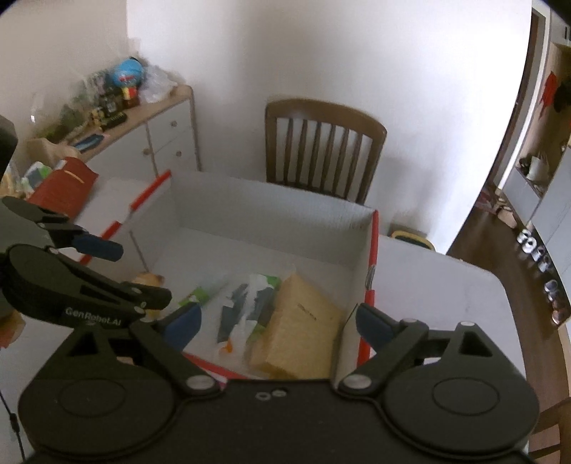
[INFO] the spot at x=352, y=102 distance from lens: 83.5 cm
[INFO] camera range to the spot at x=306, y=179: 108.3 cm
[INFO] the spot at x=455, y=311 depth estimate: 31.4 cm
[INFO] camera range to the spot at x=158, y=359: 6.3 cm
